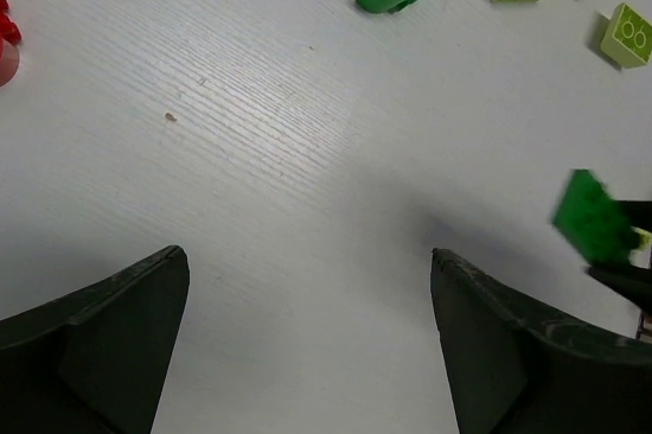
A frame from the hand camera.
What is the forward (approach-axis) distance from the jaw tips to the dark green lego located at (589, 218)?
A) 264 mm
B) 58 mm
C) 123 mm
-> B)
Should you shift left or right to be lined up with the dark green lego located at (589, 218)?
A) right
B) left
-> A)
